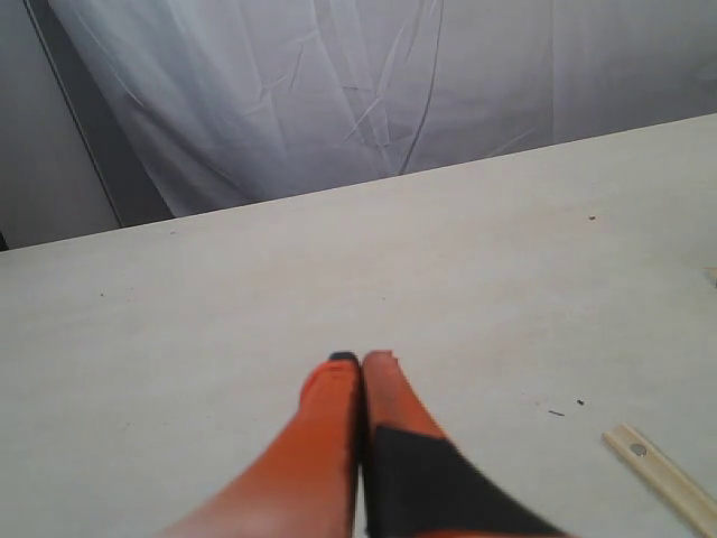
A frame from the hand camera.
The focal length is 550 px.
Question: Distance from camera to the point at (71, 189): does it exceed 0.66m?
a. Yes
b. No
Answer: a

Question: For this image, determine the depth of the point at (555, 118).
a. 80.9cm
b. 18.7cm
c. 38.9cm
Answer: a

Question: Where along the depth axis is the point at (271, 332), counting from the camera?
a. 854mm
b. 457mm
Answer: b

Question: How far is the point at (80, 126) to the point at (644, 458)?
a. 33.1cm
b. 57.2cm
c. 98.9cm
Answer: c

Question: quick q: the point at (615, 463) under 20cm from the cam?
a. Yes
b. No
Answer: b

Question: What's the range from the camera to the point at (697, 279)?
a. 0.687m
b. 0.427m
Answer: b

